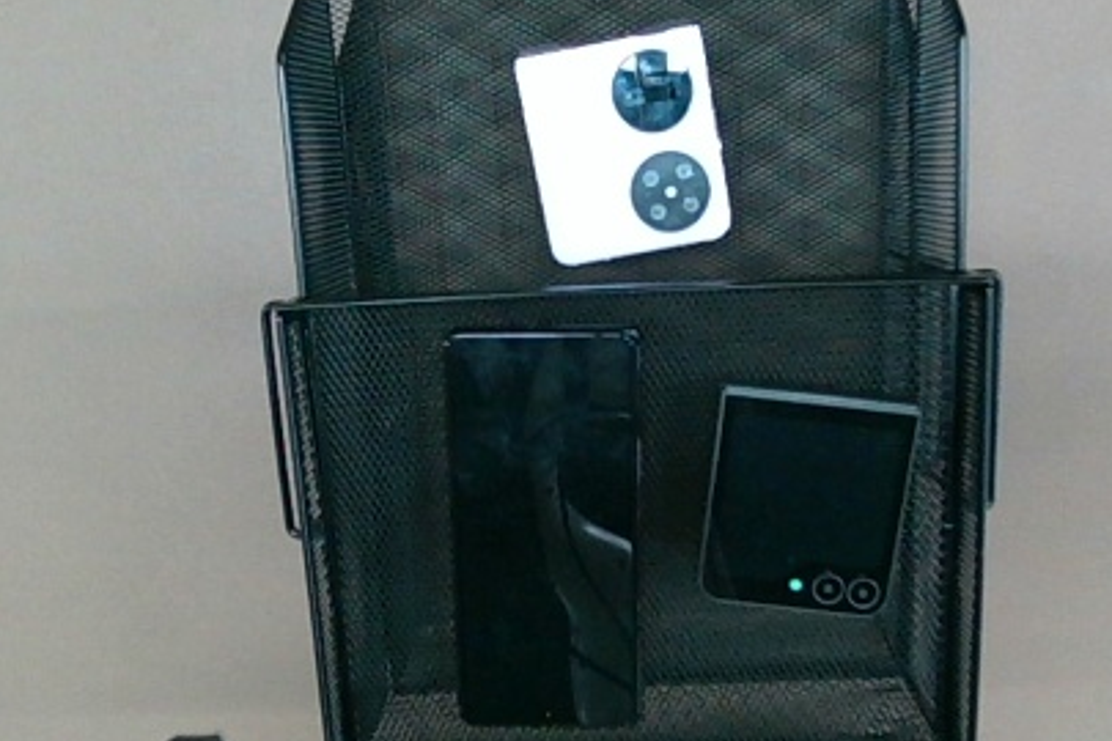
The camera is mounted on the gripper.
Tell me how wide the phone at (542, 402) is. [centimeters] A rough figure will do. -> 7
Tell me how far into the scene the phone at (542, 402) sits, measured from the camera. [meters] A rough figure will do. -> 0.39
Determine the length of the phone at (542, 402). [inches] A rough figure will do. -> 6
